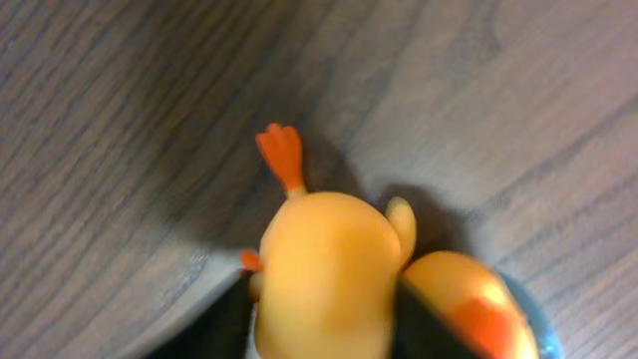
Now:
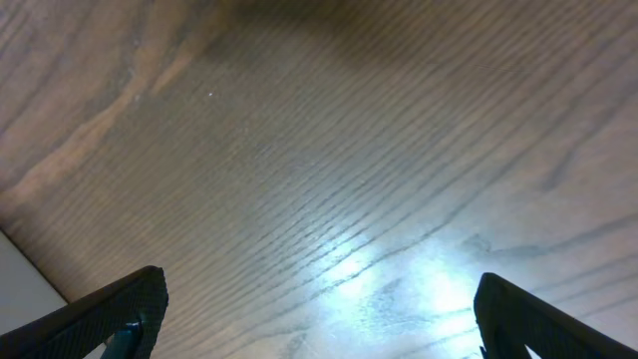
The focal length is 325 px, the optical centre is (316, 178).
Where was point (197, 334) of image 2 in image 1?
out of view
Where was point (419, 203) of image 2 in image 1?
[139, 257]
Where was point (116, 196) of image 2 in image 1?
out of view
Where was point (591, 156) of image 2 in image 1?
[376, 147]
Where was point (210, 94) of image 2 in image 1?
out of view
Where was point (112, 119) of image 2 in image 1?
out of view
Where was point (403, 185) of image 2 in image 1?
[105, 231]
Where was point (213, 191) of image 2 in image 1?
out of view
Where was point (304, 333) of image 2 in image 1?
out of view
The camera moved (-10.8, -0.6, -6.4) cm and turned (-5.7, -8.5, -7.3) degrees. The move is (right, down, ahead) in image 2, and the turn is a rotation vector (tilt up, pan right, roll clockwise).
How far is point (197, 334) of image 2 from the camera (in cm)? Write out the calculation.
In image 1: out of view, so can't triangulate
Estimated depth ≈ 23.6 cm
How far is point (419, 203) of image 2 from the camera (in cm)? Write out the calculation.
In image 1: (139, 257)
Lens distortion: small
Without the rotation = (139, 257) rotated by (5.7, 8.5, 7.3) degrees = (194, 201)
Disparity in x = 194 - 419 = -225 px
Pixels from centre = 194 - 316 = -122 px
Depth = (focal length · move right - pixels from centre · move ahead) / disparity = (325 · (-10.8) - (-122) · (-6.4)) / (-225) = (-3510 - 780.8) / (-225) = -4290.8 / (-225) = 19.1 cm
